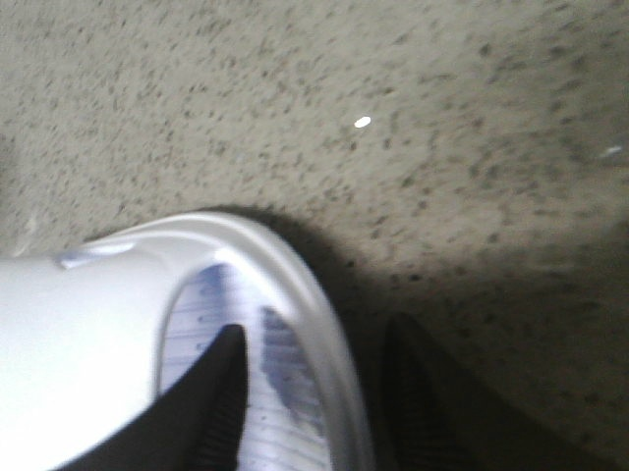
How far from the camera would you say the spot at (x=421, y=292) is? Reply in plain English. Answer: The depth is 12.5 cm.
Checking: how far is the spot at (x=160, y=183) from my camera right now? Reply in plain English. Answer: Its depth is about 18.3 cm.
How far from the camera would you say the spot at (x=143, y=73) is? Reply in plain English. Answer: Approximately 19.2 cm.
